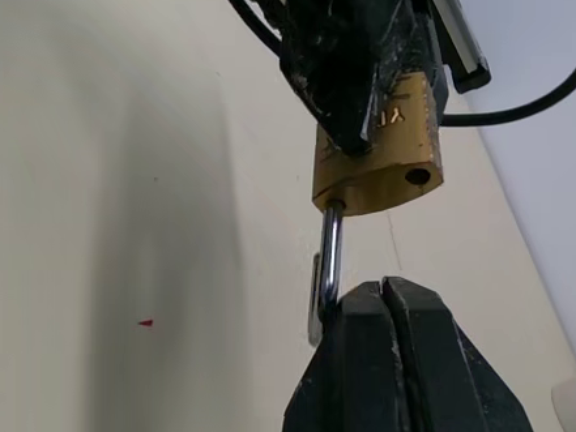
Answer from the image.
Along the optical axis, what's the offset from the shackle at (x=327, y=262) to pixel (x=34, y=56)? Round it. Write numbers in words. fifteen centimetres
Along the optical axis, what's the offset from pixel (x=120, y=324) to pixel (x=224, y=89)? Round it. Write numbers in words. fourteen centimetres
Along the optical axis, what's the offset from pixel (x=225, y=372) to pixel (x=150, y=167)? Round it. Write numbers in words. four centimetres
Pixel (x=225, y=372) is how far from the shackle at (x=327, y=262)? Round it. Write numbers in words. fourteen centimetres
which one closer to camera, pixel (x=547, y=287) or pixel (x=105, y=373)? pixel (x=105, y=373)
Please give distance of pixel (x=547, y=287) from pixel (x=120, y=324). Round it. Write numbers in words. sixty-six centimetres
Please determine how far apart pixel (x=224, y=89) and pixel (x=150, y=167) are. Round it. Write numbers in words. ten centimetres
